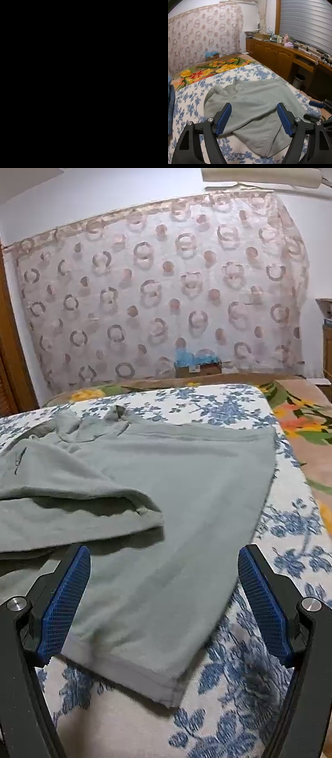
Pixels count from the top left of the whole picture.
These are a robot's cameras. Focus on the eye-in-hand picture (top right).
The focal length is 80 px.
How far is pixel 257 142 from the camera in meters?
0.15

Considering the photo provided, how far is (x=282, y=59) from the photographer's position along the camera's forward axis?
4.354ft

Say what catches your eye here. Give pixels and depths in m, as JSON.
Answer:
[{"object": "grey-green pants", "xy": [251, 101], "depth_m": 0.251}]

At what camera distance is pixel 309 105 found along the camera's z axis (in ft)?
0.76

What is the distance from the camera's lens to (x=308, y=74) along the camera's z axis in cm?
115.7

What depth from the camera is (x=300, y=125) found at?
0.186 feet

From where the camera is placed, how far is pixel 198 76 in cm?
86.2

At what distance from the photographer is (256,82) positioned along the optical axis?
13.28 inches

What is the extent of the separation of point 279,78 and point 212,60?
128.5 cm

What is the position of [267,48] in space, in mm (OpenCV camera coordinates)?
(364, -722, 1567)

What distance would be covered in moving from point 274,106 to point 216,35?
2.06 m

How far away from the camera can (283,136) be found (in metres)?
0.16

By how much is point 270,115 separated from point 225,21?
2.19 meters

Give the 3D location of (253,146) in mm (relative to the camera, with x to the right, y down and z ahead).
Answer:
(6, 156, 141)

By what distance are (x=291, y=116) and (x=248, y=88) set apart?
0.800ft

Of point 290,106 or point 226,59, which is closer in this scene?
point 290,106

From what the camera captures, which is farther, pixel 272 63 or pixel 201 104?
pixel 272 63

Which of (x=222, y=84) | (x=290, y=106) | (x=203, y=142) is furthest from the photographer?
(x=222, y=84)
